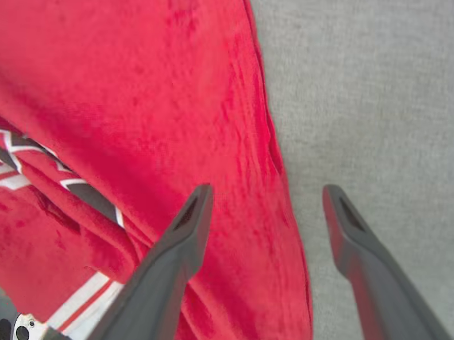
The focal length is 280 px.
Does the point at 339,323 fall at a range of less than 0.11m from the camera? -> no
The garment near 99,88 — depth? Give it in metres. Round it. Reply in plain English. -> Maybe 0.18m.
0.09m: is the point at 20,130 farther than that from the camera? -> yes
Of the two, the point at 397,146 and the point at 398,282, which is closest to the camera? Reply in plain English. -> The point at 398,282.
Any idea how far the point at 20,130 is from the garment near 99,88? Give it in metres. Round it. Reply in plain English. -> About 0.05m apart.
